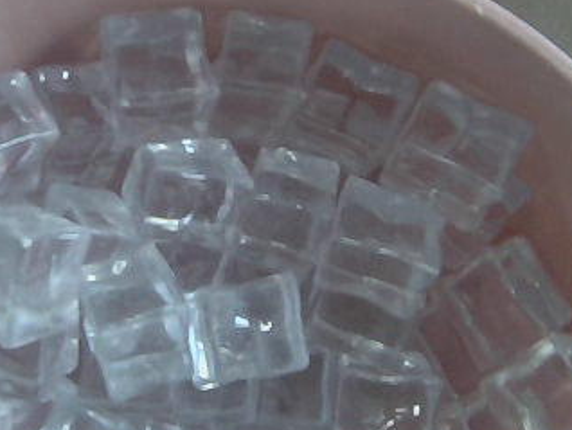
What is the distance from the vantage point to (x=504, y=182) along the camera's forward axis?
188 mm

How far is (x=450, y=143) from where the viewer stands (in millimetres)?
187

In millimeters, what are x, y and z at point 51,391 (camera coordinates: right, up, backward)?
(-53, -39, -187)

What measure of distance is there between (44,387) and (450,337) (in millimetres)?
97

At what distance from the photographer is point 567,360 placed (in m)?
0.195

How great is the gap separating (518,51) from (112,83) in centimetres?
8.5

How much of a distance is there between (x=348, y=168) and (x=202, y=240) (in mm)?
38

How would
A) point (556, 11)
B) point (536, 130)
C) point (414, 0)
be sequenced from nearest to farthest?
point (414, 0) < point (536, 130) < point (556, 11)

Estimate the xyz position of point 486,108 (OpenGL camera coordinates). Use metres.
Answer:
(0.043, 0.023, -0.183)

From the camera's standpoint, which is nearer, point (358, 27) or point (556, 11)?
point (358, 27)

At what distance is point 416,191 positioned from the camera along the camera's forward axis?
0.191 meters

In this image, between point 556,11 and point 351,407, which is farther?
point 556,11

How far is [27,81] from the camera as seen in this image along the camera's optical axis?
0.174 m

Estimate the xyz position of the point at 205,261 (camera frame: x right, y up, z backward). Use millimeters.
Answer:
(-19, -11, -195)

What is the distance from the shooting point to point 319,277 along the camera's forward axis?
198 millimetres

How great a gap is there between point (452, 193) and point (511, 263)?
0.029m

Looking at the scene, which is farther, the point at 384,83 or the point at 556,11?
the point at 556,11

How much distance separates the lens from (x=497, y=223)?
0.197 meters

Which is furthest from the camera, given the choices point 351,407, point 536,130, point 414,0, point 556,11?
point 556,11

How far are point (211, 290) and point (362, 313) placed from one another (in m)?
0.036

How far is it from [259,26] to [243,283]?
5.9 centimetres

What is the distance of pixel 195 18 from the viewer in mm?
179

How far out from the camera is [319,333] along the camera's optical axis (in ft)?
0.661
